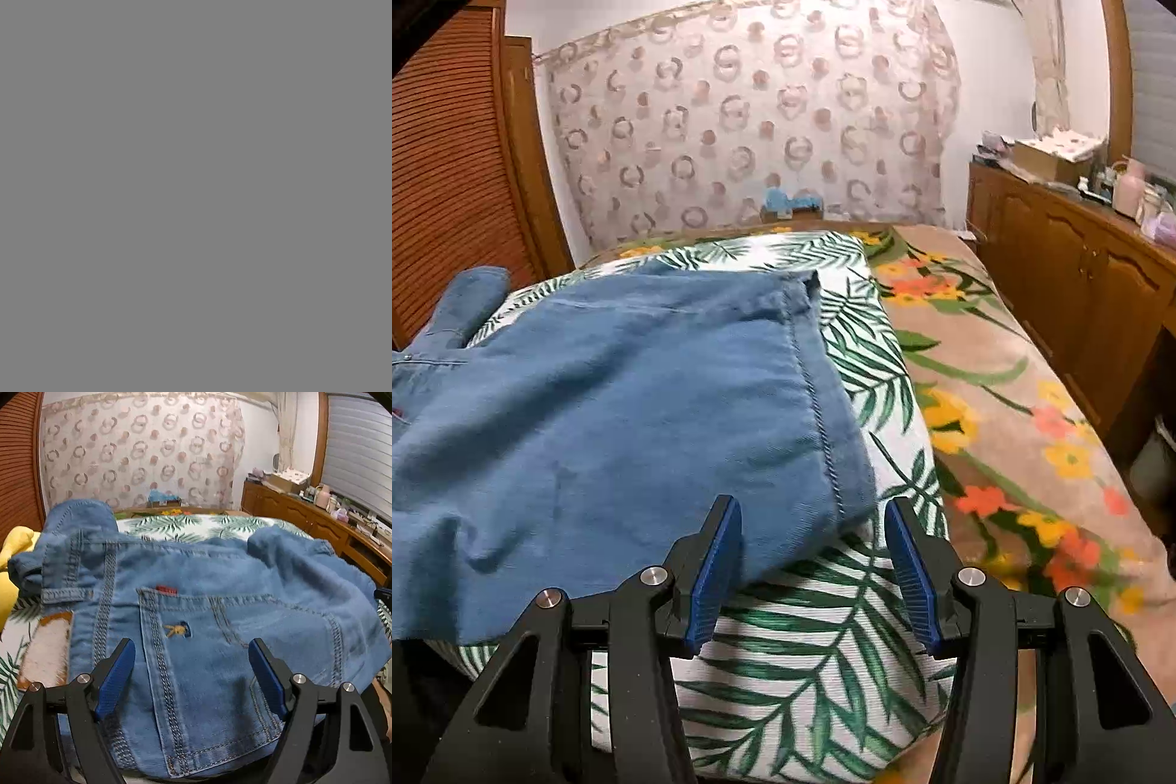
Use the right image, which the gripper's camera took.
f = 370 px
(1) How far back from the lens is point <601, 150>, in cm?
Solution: Approximately 167.9 cm
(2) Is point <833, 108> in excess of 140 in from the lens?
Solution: No
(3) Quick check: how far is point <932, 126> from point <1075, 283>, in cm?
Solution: Approximately 114.8 cm
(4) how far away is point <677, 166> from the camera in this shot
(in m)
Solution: Approximately 1.766 m
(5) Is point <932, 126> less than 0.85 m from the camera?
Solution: No
